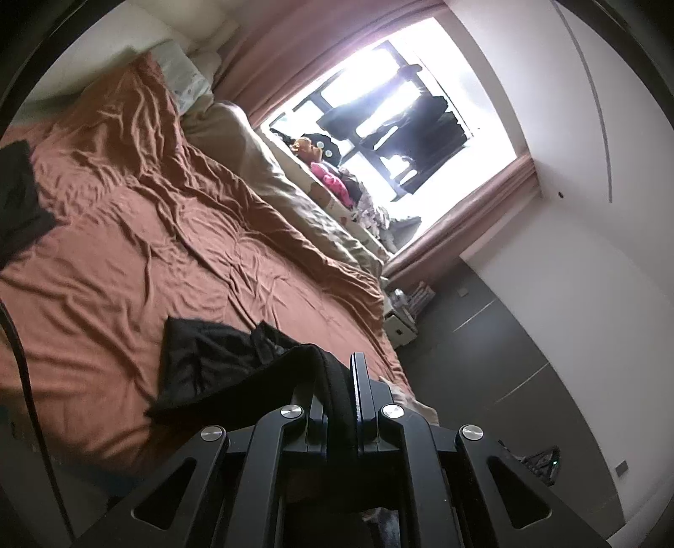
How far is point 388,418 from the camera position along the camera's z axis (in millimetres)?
73

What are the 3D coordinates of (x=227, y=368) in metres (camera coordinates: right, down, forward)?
(-0.186, 0.130, 0.394)

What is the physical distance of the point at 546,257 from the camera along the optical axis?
162.8 cm

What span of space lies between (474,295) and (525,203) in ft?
3.754

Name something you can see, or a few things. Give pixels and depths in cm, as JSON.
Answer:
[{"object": "rust-brown cover", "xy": [126, 235], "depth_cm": 41.0}, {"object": "large black garment", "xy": [210, 358], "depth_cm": 38.5}, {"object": "beige duvet", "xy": [286, 194], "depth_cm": 122.1}, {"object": "dark floor", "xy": [484, 358], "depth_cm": 166.3}]

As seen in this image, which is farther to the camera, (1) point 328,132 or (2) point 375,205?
(2) point 375,205

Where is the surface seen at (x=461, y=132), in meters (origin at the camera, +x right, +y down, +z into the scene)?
(1.147, -1.465, 1.892)

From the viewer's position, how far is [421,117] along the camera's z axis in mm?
1793

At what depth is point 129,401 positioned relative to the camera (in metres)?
0.249

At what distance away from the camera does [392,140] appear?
1.909 meters

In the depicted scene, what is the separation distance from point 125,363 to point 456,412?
192.5cm

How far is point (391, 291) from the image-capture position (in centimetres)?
213.1

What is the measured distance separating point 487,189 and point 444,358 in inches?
57.88

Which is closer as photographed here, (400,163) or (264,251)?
(264,251)

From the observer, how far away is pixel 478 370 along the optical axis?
165.0cm

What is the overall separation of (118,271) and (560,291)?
234.5 centimetres

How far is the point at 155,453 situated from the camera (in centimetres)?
23.1

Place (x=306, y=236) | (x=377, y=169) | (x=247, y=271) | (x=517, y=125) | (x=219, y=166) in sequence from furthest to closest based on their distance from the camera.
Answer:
1. (x=377, y=169)
2. (x=517, y=125)
3. (x=306, y=236)
4. (x=219, y=166)
5. (x=247, y=271)
